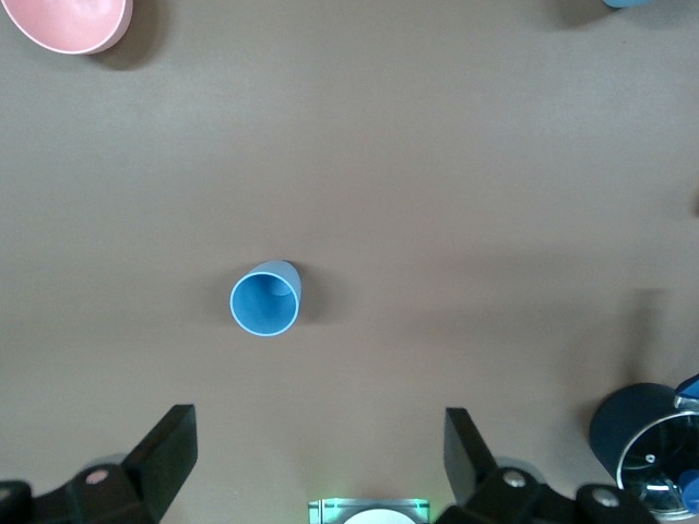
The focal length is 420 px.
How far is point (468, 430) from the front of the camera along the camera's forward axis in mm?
128

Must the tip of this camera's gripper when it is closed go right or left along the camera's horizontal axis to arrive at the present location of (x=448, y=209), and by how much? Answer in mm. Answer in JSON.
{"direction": "right", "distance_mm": 139}

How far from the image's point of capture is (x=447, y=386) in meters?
0.630

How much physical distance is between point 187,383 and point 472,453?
0.594m

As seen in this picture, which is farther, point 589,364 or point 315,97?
point 589,364

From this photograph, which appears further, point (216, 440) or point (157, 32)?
point (216, 440)

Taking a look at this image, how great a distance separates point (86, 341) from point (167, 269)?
0.556ft

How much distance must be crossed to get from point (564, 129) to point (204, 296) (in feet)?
1.735

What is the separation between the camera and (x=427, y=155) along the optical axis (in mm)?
545

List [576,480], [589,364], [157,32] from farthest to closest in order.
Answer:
[576,480], [589,364], [157,32]

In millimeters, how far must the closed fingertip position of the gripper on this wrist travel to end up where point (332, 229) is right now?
419

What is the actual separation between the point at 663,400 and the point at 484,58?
0.521 metres

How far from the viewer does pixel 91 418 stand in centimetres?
64.1

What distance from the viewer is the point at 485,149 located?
0.544 meters

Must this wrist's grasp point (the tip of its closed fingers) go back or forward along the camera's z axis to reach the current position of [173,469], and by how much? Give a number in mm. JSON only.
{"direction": "back", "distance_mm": 34}

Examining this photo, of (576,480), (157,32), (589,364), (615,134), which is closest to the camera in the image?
(157,32)

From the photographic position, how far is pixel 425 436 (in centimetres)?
65.1

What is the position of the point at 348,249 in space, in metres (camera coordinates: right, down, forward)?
(-0.004, -0.019, 0.576)

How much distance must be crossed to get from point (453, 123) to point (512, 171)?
0.101m

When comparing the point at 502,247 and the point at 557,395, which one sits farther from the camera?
the point at 557,395

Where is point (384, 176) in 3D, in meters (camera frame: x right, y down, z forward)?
(0.043, -0.114, 0.552)

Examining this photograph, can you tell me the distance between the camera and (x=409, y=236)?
1.876 ft

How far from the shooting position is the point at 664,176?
1.817 ft

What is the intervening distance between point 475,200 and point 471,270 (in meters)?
0.096

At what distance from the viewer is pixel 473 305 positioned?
597 millimetres

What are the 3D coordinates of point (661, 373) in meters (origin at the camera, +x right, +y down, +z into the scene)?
(0.463, 0.165, 0.627)

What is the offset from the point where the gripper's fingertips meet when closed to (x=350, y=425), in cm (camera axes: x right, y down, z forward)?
(0.7, 18.7, 48.2)
